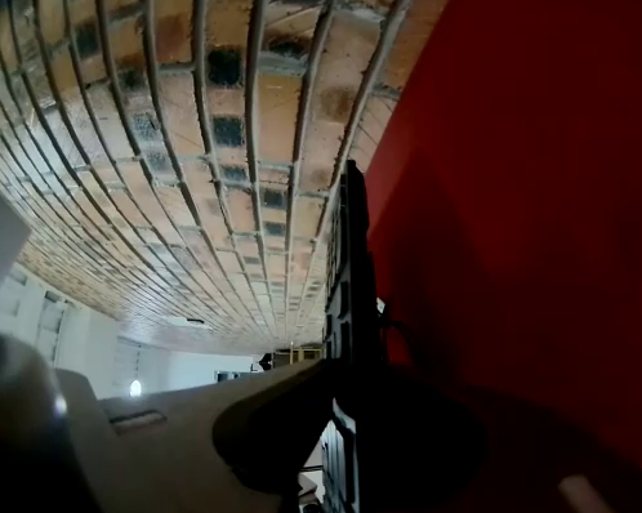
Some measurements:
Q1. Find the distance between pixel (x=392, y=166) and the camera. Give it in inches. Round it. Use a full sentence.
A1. The range from the camera to pixel (x=392, y=166) is 7 in.

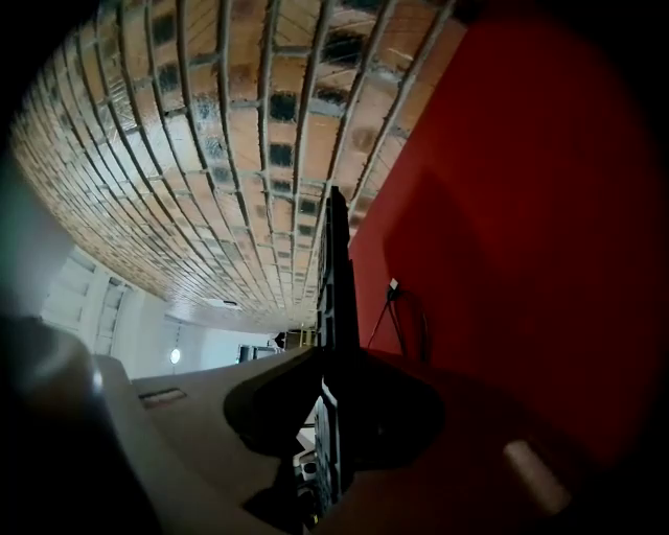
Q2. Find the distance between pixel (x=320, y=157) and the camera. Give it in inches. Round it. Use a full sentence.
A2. The range from the camera to pixel (x=320, y=157) is 9 in.

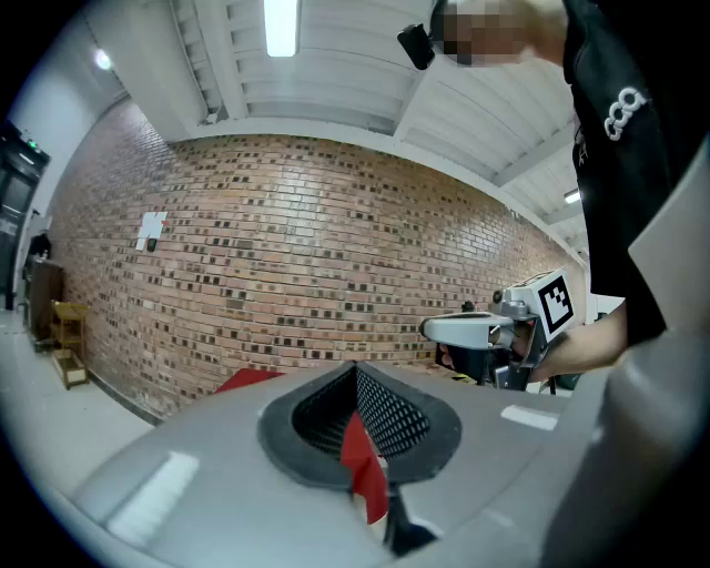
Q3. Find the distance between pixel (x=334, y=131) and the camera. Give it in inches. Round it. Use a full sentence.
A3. The range from the camera to pixel (x=334, y=131) is 47 in.

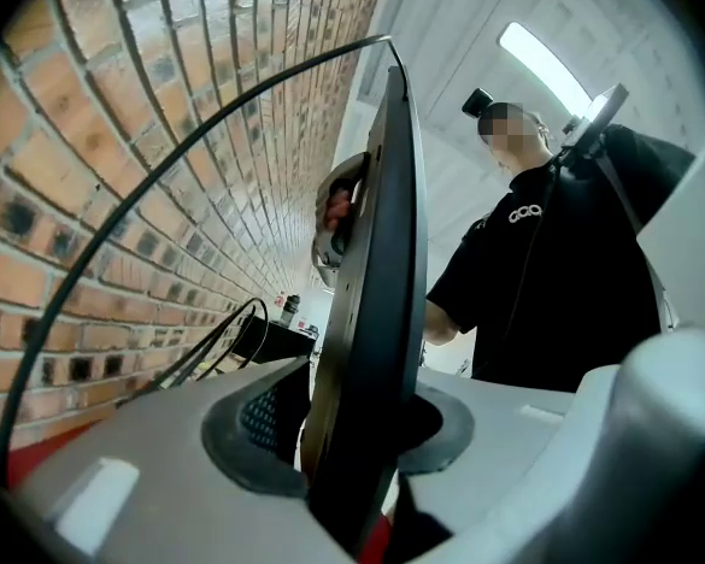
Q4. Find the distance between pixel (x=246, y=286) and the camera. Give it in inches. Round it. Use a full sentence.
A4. The range from the camera to pixel (x=246, y=286) is 30 in.

